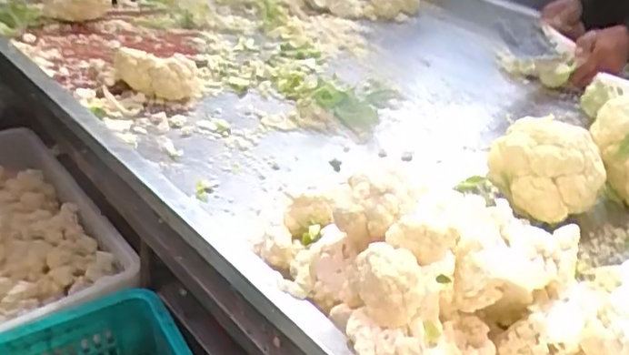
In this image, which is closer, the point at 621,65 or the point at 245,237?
the point at 245,237

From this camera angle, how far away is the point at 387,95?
1.128 meters

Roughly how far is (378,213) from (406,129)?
0.509 m

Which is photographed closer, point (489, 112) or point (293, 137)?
point (293, 137)

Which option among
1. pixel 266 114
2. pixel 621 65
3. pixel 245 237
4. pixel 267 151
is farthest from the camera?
pixel 621 65

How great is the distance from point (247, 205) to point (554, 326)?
1.385ft

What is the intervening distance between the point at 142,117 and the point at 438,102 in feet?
1.760

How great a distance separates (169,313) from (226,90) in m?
0.480

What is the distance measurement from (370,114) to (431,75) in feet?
0.808

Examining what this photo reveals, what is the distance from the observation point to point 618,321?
0.489 metres

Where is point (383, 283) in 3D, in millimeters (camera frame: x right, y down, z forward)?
(57, 88, 500)

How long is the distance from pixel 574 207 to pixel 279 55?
25.50 inches

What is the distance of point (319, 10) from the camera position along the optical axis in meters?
1.539

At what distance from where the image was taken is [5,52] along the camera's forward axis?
1062 millimetres

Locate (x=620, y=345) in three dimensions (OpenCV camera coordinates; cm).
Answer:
(24.5, 13.4, 48.3)

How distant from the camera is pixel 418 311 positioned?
50.9 centimetres

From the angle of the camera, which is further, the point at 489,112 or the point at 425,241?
the point at 489,112

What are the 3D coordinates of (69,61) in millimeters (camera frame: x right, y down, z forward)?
(-467, -221, 1150)

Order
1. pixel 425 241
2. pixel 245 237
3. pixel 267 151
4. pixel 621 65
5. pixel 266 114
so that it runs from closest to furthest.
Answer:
pixel 425 241 < pixel 245 237 < pixel 267 151 < pixel 266 114 < pixel 621 65

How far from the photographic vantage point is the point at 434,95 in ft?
3.811

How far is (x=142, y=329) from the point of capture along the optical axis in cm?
85.1

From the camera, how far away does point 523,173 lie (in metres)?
0.781

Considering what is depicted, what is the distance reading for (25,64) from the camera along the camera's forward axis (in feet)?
3.235
